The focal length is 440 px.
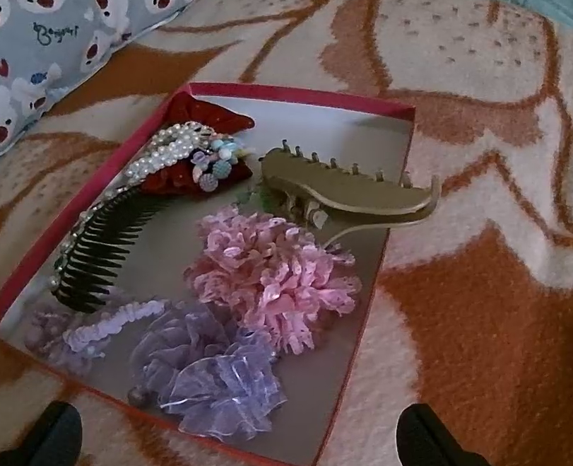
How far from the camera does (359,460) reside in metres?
0.179

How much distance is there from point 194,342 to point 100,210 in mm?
127

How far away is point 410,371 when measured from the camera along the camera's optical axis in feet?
0.691

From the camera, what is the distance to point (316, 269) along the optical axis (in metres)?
0.211

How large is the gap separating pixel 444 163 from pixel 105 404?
28.2 centimetres

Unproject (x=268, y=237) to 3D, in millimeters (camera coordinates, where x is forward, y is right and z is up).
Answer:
(228, -9, -3)

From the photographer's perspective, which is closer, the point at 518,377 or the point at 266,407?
the point at 266,407

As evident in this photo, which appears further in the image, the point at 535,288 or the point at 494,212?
the point at 494,212

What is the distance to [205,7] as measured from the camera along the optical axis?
52.2 cm

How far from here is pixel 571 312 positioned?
9.27 inches

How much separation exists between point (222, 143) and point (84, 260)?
12.9cm

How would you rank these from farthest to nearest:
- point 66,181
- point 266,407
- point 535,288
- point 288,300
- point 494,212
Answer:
point 66,181 > point 494,212 > point 535,288 > point 288,300 > point 266,407

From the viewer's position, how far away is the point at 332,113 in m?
0.355

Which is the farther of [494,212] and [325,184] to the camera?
[494,212]

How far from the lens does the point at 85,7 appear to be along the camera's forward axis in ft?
1.341

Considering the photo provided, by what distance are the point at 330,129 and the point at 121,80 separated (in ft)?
0.849

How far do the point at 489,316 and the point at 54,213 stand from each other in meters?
0.318

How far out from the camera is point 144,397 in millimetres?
191

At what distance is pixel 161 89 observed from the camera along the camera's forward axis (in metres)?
0.425

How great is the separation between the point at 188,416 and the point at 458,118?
0.314 metres

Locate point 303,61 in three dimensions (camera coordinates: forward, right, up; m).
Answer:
(0.415, 0.020, 0.173)

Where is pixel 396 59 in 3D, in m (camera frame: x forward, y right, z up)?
(0.400, 0.111, 0.172)

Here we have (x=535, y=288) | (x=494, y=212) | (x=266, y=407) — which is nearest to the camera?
(x=266, y=407)
